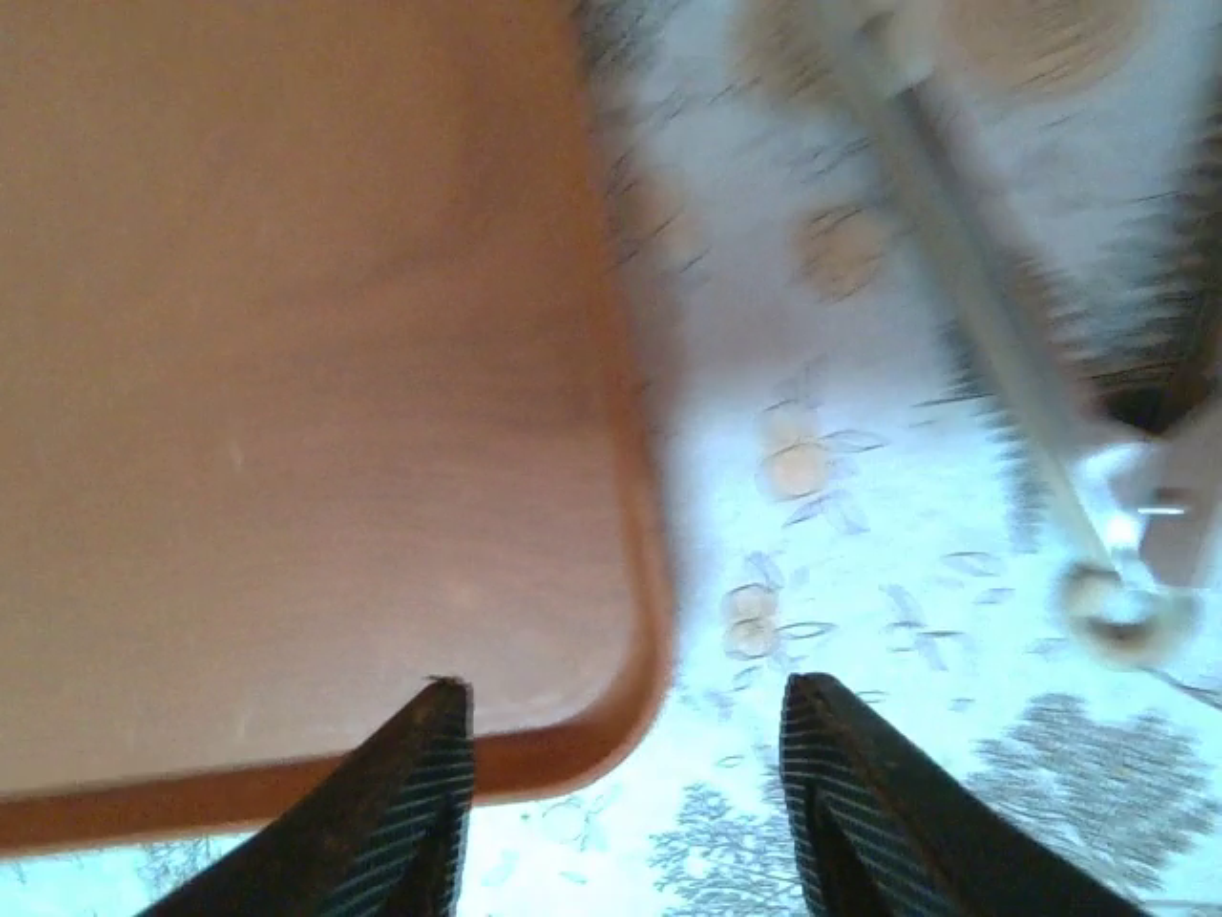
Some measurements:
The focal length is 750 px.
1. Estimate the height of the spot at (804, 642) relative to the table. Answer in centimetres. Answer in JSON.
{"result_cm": 0.0}
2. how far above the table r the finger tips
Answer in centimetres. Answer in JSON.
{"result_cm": 6.2}
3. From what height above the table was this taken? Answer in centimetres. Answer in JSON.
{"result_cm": 15.1}
